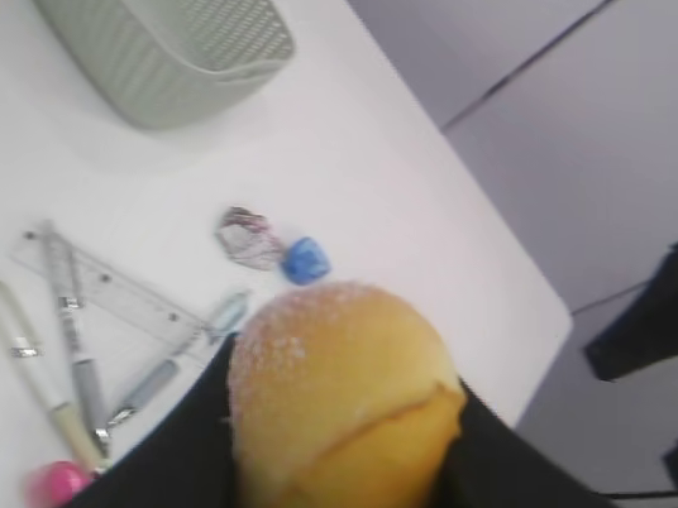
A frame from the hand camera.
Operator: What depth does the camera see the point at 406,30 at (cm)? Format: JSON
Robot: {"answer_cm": 101}
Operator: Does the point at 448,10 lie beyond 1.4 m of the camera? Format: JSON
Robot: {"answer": false}
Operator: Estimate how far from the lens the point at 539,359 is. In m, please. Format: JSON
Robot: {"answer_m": 0.72}
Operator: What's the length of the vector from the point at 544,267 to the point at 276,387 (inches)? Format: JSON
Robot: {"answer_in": 42}
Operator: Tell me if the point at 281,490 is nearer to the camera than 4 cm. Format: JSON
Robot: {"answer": false}
